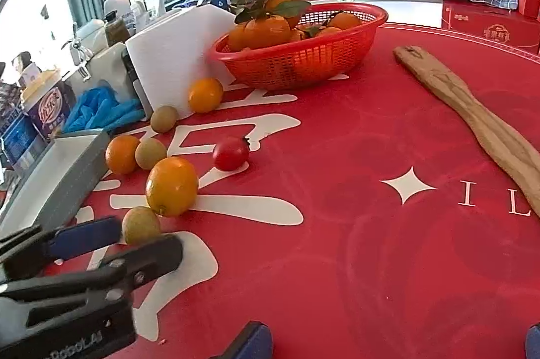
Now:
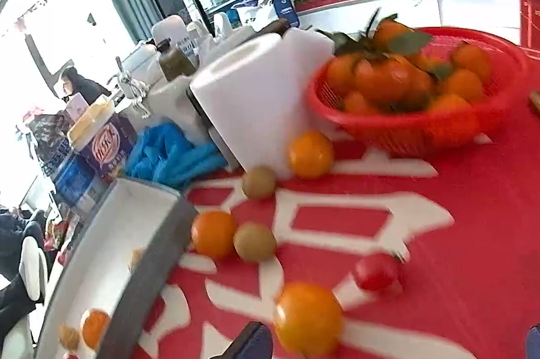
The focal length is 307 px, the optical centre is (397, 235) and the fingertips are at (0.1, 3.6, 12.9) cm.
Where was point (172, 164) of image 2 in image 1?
[101, 117]
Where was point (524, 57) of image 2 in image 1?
[383, 14]
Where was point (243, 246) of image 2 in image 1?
[140, 154]
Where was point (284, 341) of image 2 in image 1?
[150, 206]
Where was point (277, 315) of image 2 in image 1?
[148, 188]
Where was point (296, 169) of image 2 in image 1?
[192, 105]
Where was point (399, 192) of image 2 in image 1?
[265, 113]
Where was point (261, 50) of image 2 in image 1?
[181, 13]
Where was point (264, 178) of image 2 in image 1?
[168, 114]
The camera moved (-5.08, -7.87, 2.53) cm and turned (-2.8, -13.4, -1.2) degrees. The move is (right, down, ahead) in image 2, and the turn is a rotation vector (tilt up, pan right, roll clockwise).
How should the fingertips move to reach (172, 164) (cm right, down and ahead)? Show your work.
Match in image 1: (101, 117)
Lens distortion: too large to triangulate
Depth by eye ≈ 22.8 cm
Right of the camera ≈ -21.3 cm
Down from the camera ≈ -6.8 cm
Offset = (right, down, depth) − fingertips = (-21.3, -6.8, 22.8) − (0.1, 3.6, 12.9) = (-21.4, -10.4, 9.9) cm
Would the fingertips close on that exact spot? no
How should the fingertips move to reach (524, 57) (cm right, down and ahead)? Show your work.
Match in image 1: (383, 14)
Lens distortion: too large to triangulate
Depth by eye ≈ 18.2 cm
Right of the camera ≈ 9.2 cm
Down from the camera ≈ -13.0 cm
Offset = (right, down, depth) − fingertips = (9.2, -13.0, 18.2) − (0.1, 3.6, 12.9) = (9.1, -16.6, 5.3) cm
Would the fingertips close on that exact spot? no
